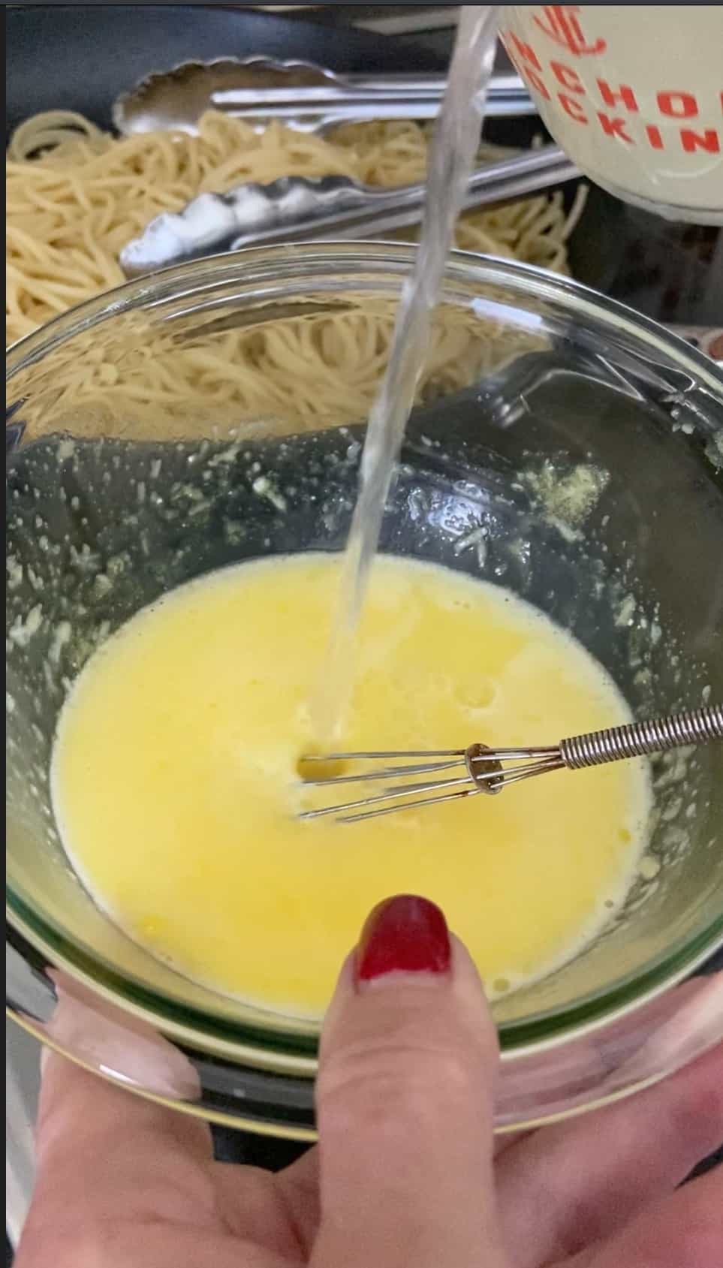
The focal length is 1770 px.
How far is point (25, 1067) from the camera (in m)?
0.395
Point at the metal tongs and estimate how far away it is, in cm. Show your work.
Pixel: (321, 211)
Endpoints: (123, 248), (576, 169)
Span in pixels = sqrt((576 - 123)^2 + (248 - 169)^2) = 460 px
Physical span: about 13.5 cm
Distance from the camera = focal length * physical span / span in pixels = 1770 * 13.5 / 460 = 51.9 cm
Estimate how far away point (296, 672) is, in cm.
42.2
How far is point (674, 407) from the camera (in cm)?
40.3
